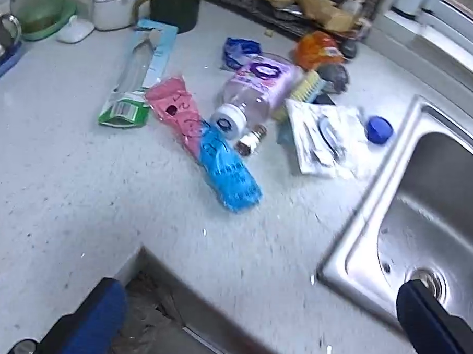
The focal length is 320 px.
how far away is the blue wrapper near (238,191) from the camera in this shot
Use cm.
31.3 centimetres
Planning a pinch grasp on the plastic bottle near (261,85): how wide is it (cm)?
6.3 centimetres
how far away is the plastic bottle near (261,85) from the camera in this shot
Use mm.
358 millimetres
